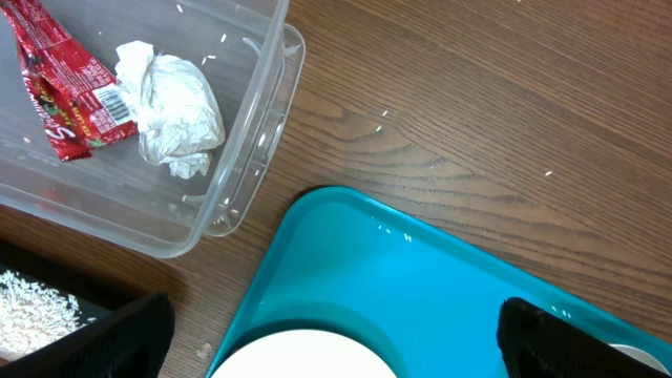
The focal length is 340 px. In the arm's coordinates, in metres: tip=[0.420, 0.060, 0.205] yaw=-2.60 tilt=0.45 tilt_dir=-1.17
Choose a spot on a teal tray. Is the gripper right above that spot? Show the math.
Teal tray: at (368, 276)
Where the gripper would land: (321, 225)
Gap right in the image ~ 0.042 m
Gap up in the image ~ -0.046 m
Image right, in the arm's axes = (cos(yaw), sin(yaw)) = (cos(-2.60), sin(-2.60)) = (-0.857, -0.516)
Image up, in the arm's axes = (-sin(yaw), cos(yaw)) = (0.516, -0.857)
Move = gap right * image right + gap up * image up = 0.042 * (-0.857, -0.516) + (-0.046) * (0.516, -0.857) = (-0.060, 0.018) m
Target = tip + move = (0.420, 0.060) + (-0.060, 0.018) = (0.360, 0.078) m
Distance to move = sqrt((-0.060)**2 + 0.018**2) = 0.063 m
Lined up (within 0.02 m)? 0.063 >= 0.02, so no
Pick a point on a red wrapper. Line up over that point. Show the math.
Red wrapper: at (70, 84)
Where the gripper would land: (321, 225)
Gap right in the image ~ -0.186 m
Gap up in the image ~ 0.108 m
Image right, in the arm's axes = (cos(yaw), sin(yaw)) = (cos(-2.60), sin(-2.60)) = (-0.857, -0.516)
Image up, in the arm's axes = (-sin(yaw), cos(yaw)) = (0.516, -0.857)
Move = gap right * image right + gap up * image up = -0.186 * (-0.857, -0.516) + 0.108 * (0.516, -0.857) = (0.215, 0.003) m
Target = tip + move = (0.420, 0.060) + (0.215, 0.003) = (0.635, 0.063) m
Distance to move = sqrt(0.215**2 + 0.003**2) = 0.215 m
Lined up before moving (within 0.02 m)? 0.215 >= 0.02, so no
